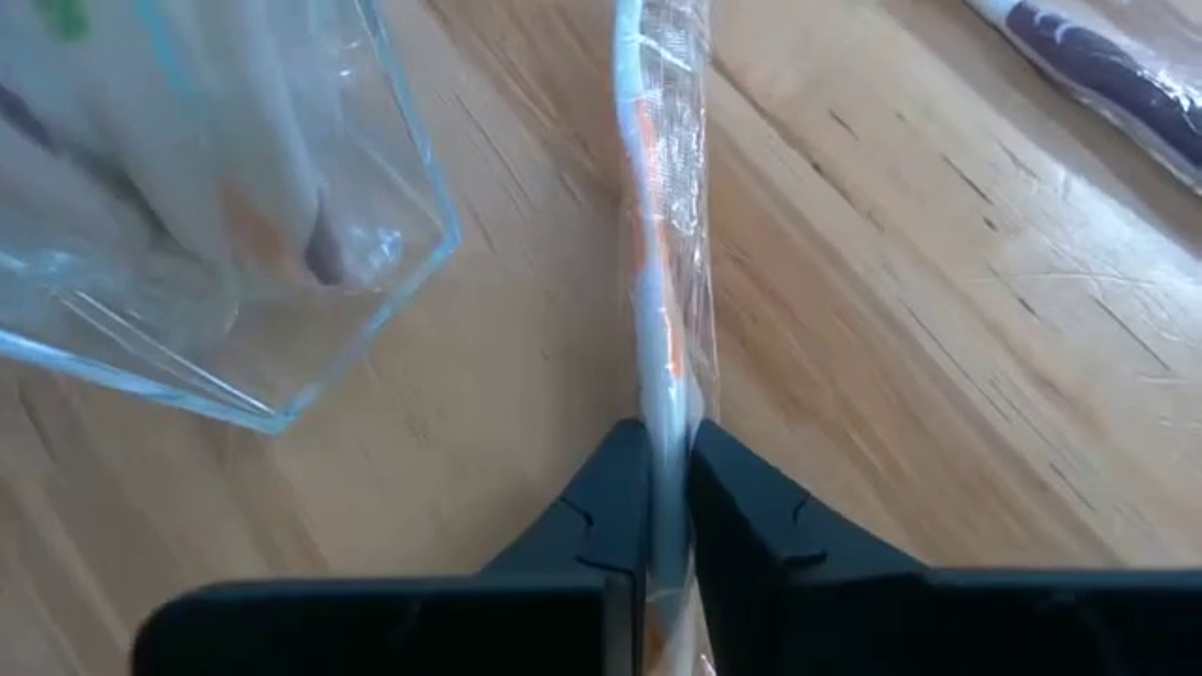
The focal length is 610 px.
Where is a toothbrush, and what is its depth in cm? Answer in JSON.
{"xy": [1137, 94], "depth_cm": 12.6}
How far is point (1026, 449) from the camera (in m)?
0.11
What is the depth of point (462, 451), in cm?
10.0
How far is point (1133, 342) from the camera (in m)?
0.12
